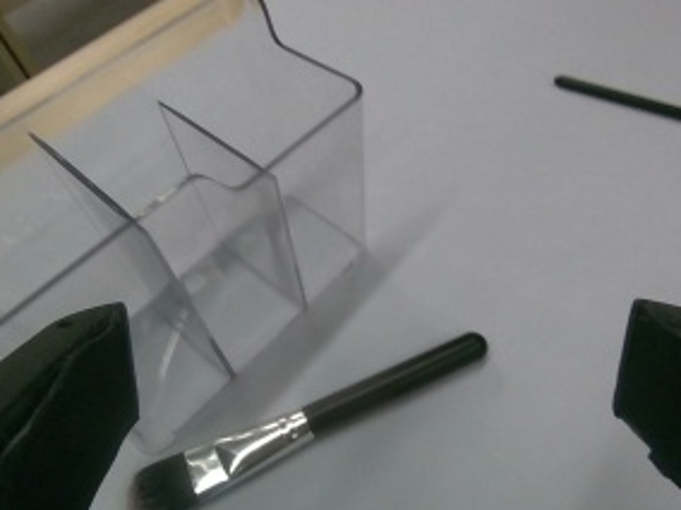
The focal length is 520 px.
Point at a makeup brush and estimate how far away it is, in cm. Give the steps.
Pixel: (188, 477)
Opposite edges: (135, 504), (479, 333)
Size in the image = √((479 − 135)² + (504 − 333)²) = 384 px
Physical size ≈ 14.1 cm
Depth = focal length × physical size ÷ size in the image = 520 × 14.1 ÷ 384 = 19.1 cm
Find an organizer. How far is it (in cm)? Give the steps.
Pixel: (159, 152)
Opposite edges: (52, 94), (276, 331)
Size in the image = √((276 − 52)² + (331 − 94)²) = 326 px
Physical size ≈ 11.1 cm
Depth = focal length × physical size ÷ size in the image = 520 × 11.1 ÷ 326 = 17.7 cm
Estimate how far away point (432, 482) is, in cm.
18.1
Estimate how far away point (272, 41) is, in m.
0.18
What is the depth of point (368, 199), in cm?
25.2
